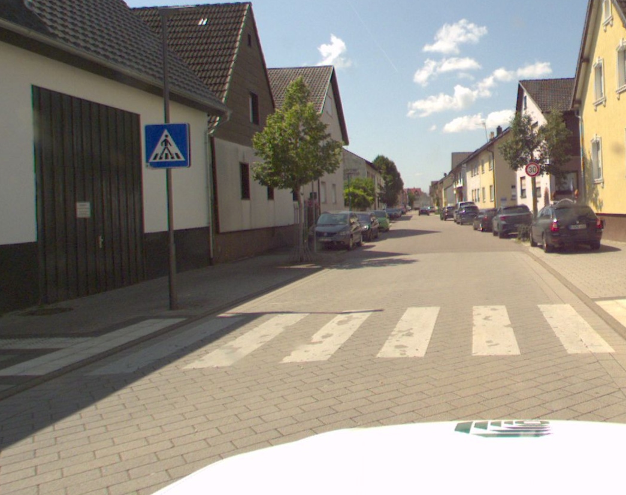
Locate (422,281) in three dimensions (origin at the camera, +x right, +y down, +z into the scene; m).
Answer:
(2.34, 0.73, 12.20)

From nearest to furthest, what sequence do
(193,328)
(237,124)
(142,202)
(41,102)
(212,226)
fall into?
(193,328), (41,102), (142,202), (212,226), (237,124)

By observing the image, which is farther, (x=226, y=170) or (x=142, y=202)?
(x=226, y=170)

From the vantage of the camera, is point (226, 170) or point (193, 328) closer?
point (193, 328)

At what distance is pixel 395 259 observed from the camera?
18.5 meters

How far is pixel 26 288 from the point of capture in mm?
12157

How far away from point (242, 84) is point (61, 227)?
10901mm

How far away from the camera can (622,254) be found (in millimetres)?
14325

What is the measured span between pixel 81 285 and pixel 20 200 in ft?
7.43

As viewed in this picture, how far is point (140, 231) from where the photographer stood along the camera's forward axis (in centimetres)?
1566

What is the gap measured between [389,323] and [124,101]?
976 centimetres

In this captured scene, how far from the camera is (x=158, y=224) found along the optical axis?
1651cm

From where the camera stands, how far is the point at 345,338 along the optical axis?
7334 mm

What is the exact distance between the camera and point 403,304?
953 cm

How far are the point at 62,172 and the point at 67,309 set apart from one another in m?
2.69

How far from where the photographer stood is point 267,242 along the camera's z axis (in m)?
24.6

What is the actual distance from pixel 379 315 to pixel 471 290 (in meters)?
2.63

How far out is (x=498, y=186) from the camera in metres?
46.4

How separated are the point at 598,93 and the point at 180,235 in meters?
15.1

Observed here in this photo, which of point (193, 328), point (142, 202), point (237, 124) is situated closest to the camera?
point (193, 328)

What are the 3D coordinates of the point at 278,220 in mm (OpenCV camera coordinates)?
(-1110, -1149, 25807)

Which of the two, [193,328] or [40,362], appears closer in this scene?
[40,362]

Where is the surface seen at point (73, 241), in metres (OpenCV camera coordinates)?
(-4.40, -0.19, 13.56)
